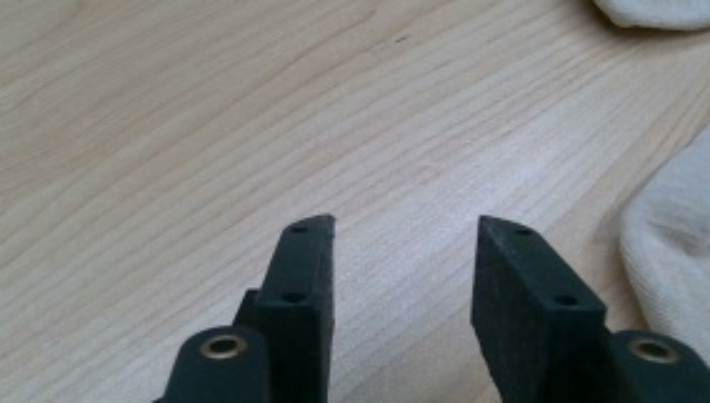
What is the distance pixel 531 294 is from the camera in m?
0.078

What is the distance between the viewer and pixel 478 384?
0.454ft

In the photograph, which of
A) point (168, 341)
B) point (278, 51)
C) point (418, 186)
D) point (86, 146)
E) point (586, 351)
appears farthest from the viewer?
point (278, 51)

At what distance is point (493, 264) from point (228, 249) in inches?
3.80

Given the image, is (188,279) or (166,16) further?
(166,16)

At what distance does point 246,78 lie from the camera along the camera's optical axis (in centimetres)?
21.1

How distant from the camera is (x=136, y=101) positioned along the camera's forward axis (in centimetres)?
20.8

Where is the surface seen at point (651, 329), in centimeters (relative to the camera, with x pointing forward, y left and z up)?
(14.3, -7.9, -3.4)

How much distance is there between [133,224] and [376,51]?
0.362ft

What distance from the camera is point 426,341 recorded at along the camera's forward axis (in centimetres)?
14.6

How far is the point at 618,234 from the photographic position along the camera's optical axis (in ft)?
0.527

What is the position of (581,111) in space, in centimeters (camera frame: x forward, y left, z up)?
(18.9, -7.8, 3.1)

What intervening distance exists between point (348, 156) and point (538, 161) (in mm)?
62

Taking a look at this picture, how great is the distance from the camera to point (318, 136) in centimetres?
19.1

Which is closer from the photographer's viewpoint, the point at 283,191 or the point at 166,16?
the point at 283,191

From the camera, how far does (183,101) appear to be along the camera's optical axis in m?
0.207

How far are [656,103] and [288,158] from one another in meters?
0.128

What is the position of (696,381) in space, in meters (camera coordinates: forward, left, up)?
(0.063, -0.041, -0.021)

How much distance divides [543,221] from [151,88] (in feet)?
0.499

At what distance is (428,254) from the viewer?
16.1cm

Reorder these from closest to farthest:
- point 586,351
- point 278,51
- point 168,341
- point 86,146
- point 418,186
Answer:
point 586,351 < point 168,341 < point 418,186 < point 86,146 < point 278,51

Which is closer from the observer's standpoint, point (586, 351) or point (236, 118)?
point (586, 351)

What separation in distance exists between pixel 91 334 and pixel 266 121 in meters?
0.091
